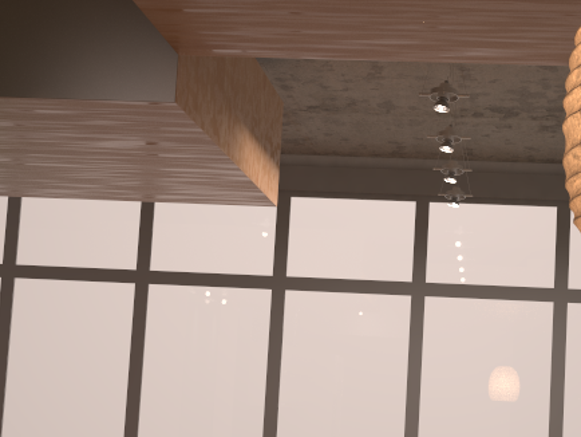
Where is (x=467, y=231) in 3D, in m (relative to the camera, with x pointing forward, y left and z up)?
(8.49, -1.28, -0.09)

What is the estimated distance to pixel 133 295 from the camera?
880 cm

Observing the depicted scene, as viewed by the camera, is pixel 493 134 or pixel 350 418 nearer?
pixel 493 134

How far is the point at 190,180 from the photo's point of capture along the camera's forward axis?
19.1 feet

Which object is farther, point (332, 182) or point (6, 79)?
point (332, 182)

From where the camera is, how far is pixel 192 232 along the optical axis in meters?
8.81

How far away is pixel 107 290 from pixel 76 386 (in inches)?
29.2

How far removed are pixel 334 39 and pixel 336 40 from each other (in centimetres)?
2

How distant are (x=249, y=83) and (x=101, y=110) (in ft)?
3.98

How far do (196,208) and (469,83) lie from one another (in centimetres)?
289

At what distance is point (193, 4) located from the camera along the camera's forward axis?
3.79 metres

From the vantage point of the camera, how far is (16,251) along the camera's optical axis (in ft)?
29.5

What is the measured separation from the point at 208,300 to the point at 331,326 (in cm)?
93

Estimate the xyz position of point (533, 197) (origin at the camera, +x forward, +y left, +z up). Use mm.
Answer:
(8413, -1747, 150)

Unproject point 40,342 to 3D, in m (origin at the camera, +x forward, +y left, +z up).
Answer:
(8.86, 1.84, -0.92)

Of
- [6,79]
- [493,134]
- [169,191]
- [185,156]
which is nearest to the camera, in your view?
[6,79]

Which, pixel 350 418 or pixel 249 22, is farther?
pixel 350 418

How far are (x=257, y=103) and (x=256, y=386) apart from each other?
3273mm

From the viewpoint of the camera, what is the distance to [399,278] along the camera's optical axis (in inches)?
335

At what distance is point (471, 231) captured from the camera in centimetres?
848

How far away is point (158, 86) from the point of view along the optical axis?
171 inches

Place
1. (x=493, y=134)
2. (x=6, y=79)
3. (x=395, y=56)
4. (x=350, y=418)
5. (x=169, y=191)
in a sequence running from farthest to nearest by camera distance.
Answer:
1. (x=350, y=418)
2. (x=493, y=134)
3. (x=169, y=191)
4. (x=6, y=79)
5. (x=395, y=56)

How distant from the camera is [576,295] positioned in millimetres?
8283
